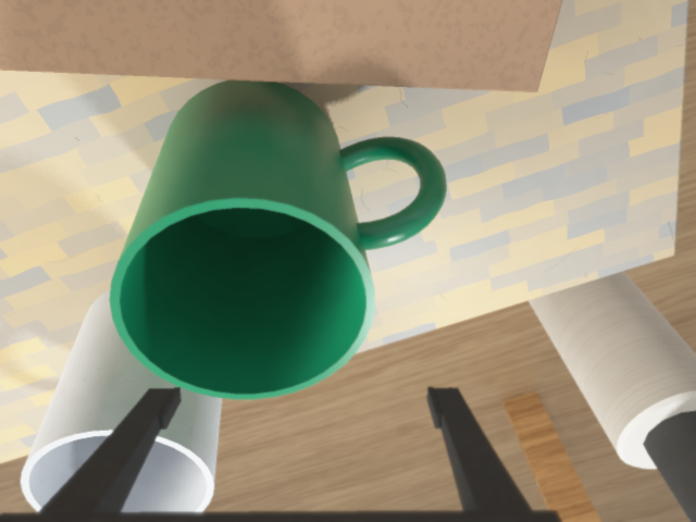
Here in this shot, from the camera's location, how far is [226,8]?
181 millimetres

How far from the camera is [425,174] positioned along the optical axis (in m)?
0.205

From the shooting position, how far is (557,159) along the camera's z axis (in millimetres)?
286

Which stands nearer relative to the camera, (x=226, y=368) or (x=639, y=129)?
(x=226, y=368)

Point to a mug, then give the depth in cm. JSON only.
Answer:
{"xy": [252, 265], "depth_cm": 26.9}

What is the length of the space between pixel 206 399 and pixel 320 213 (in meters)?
0.139

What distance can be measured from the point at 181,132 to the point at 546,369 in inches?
61.82

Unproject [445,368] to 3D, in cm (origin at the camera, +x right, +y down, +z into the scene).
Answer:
(27.2, 29.9, 155.3)

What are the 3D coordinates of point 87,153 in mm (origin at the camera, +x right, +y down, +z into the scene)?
(-120, -49, 257)

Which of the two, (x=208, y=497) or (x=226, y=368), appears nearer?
(x=226, y=368)

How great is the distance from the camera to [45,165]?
258mm

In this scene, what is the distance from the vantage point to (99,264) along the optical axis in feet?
0.959

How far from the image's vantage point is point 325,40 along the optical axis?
0.191 metres

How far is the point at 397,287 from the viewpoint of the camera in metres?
0.324

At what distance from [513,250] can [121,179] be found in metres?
0.212

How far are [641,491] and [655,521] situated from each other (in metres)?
0.273

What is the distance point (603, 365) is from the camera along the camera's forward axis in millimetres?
435

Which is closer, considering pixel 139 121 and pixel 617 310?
pixel 139 121
